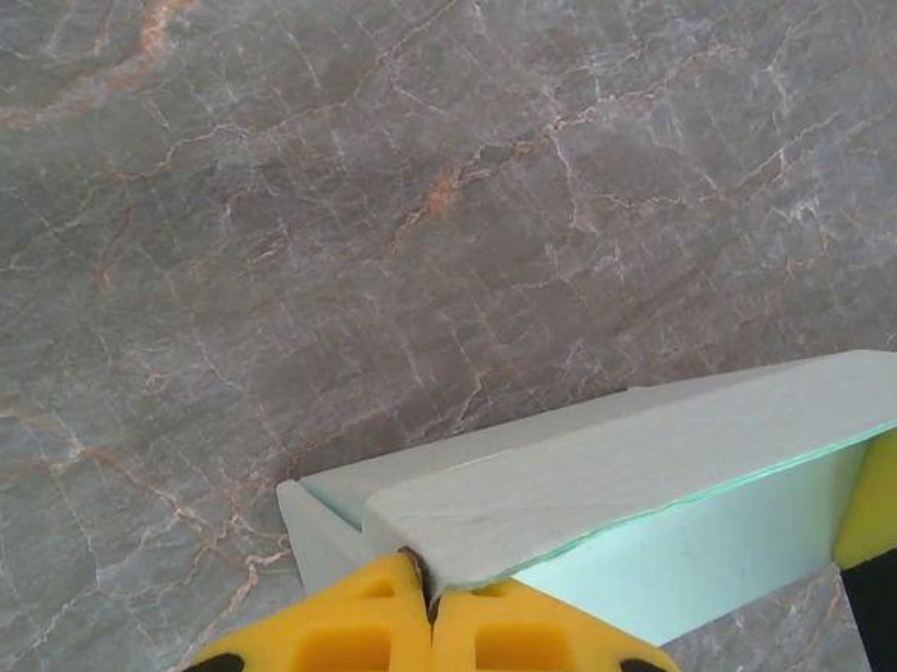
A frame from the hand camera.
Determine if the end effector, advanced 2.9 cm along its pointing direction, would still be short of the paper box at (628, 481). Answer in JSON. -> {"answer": false}
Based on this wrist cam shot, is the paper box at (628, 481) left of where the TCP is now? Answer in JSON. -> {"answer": false}
